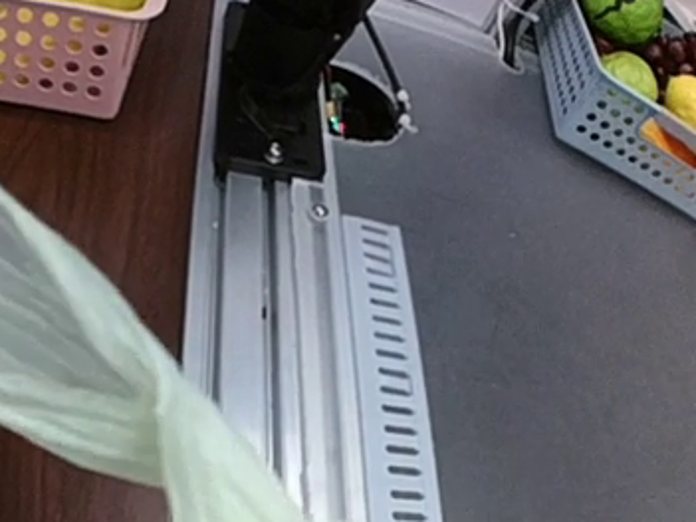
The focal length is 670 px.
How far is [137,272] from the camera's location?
32.5 centimetres

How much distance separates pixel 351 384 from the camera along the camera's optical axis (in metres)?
0.331

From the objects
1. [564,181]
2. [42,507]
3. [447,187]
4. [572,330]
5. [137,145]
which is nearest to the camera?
[42,507]

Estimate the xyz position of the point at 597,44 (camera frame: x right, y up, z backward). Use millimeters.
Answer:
(240, 211, -596)

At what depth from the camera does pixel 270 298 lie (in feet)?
1.143

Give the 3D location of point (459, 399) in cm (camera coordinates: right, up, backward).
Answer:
(6.0, -7.4, -35.1)

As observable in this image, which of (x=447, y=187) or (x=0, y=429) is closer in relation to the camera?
(x=0, y=429)

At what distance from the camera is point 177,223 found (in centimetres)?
35.5

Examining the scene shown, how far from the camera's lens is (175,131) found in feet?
1.314

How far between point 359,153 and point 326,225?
0.079 m

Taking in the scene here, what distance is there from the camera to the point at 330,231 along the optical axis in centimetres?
39.4

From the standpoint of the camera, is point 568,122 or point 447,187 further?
point 568,122

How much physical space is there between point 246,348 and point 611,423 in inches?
9.13

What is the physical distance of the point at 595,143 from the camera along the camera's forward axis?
0.565 m

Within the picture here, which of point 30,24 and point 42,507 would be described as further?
point 30,24

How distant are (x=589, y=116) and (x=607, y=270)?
145 millimetres

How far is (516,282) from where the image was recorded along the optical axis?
432 millimetres

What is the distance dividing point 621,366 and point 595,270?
0.082 meters

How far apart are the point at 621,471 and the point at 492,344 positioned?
4.38 inches

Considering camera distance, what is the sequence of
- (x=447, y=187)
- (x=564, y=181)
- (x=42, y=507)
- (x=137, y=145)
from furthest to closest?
(x=564, y=181), (x=447, y=187), (x=137, y=145), (x=42, y=507)

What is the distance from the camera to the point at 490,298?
16.21 inches

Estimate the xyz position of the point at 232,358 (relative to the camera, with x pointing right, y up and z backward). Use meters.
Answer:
(-0.055, -0.046, -0.315)

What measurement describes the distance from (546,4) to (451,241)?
0.406 meters
